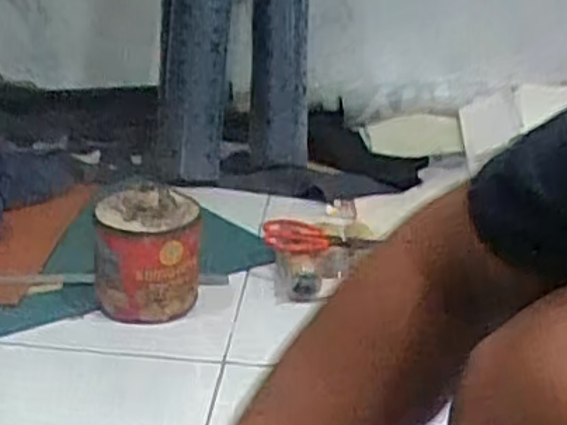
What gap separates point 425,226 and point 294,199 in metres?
1.301

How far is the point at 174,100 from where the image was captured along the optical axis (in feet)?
5.604

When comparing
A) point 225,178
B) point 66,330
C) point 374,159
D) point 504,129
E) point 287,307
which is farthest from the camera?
point 504,129

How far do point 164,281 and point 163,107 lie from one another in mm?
718

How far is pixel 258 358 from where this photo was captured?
3.471 ft

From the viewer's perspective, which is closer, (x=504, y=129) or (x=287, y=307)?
(x=287, y=307)

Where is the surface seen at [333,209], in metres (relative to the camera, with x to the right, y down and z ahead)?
(0.102, -0.006, 1.609)

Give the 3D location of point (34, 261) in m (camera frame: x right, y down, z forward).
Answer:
(-0.417, 0.082, 1.304)

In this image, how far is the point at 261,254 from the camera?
1.335 metres

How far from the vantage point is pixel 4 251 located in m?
1.280

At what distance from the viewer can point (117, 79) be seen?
2.341 meters

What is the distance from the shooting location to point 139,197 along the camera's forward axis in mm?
1025

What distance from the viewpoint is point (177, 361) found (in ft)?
3.351

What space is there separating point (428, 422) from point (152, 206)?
0.694 m

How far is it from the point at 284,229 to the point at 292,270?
0.125m

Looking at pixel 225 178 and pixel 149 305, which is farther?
pixel 225 178

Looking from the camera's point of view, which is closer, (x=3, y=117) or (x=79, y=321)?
(x=79, y=321)

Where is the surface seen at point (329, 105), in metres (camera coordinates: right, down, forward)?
(0.138, -0.324, 2.387)

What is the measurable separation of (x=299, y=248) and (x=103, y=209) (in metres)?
0.328

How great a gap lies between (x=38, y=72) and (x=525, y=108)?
1365 millimetres

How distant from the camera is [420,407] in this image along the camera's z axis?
39.6 cm

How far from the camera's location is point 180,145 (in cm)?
188.2

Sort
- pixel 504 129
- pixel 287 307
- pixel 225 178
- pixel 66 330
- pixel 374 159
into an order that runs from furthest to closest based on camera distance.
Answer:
pixel 504 129
pixel 374 159
pixel 225 178
pixel 287 307
pixel 66 330
